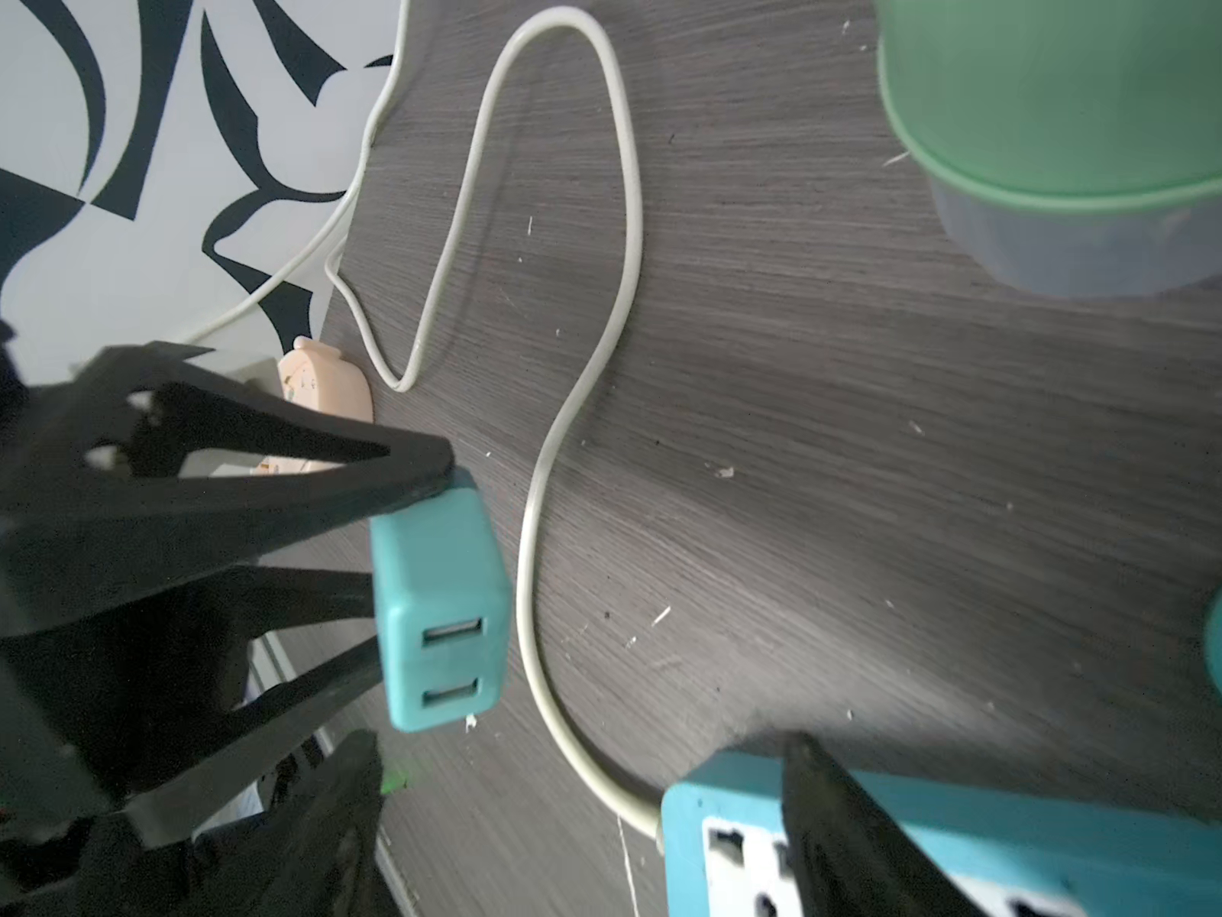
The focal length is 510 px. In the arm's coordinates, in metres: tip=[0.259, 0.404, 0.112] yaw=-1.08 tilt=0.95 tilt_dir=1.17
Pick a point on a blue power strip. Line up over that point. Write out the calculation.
Blue power strip: pixel (1038, 857)
Going straight down, the gripper lands at: (799, 687)
Error right in the image ≈ 0.057 m
Error up in the image ≈ -0.021 m
Image right, in the arm's axes = (cos(yaw), sin(yaw)) = (cos(-1.08), sin(-1.08)) = (0.471, -0.882)
Image up, in the arm's axes = (-sin(yaw), cos(yaw)) = (0.882, 0.471)
Move = error right · image right + error up · image up = 0.057 · (0.471, -0.882) + (-0.021) · (0.882, 0.471) = (0.008, -0.060) m
Target = tip + move = (0.259, 0.404) + (0.008, -0.060) = (0.267, 0.344) m
Length of the move = √(0.008² + (-0.060)²) = 0.061 m
Lined up before moving (within 0.02 m)? 0.061 ≥ 0.02, so no
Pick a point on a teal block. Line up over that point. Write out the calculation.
Teal block: pixel (442, 587)
Going straight down, the gripper lands at: (799, 687)
Error right in the image ≈ -0.028 m
Error up in the image ≈ 0.028 m
Image right, in the arm's axes = (cos(yaw), sin(yaw)) = (cos(-1.08), sin(-1.08)) = (0.471, -0.882)
Image up, in the arm's axes = (-sin(yaw), cos(yaw)) = (0.882, 0.471)
Move = error right · image right + error up · image up = -0.028 · (0.471, -0.882) + 0.028 · (0.882, 0.471) = (0.012, 0.038) m
Target = tip + move = (0.259, 0.404) + (0.012, 0.038) = (0.271, 0.442) m
Length of the move = √(0.012² + 0.038²) = 0.040 m
Lined up before moving (within 0.02 m)? 0.040 ≥ 0.02, so no
